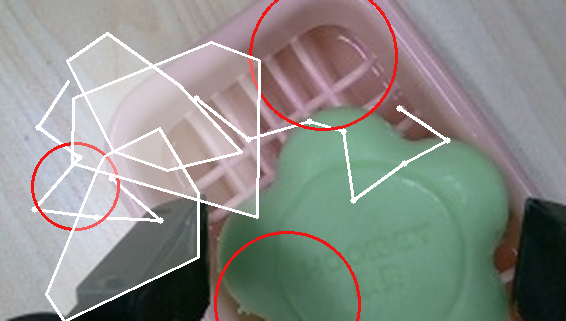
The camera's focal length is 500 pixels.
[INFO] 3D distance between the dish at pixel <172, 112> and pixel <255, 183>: 2.9 cm
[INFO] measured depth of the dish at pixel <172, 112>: 13.2 cm
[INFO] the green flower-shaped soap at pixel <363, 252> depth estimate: 10.0 cm
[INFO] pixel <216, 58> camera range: 13.0 cm
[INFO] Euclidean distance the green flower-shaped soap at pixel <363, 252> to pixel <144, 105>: 6.8 cm
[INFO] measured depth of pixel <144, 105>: 13.0 cm
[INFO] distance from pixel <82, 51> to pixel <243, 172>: 7.1 cm
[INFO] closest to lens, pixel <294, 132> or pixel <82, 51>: pixel <294, 132>
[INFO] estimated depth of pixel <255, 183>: 14.0 cm
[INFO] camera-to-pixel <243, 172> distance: 14.2 cm
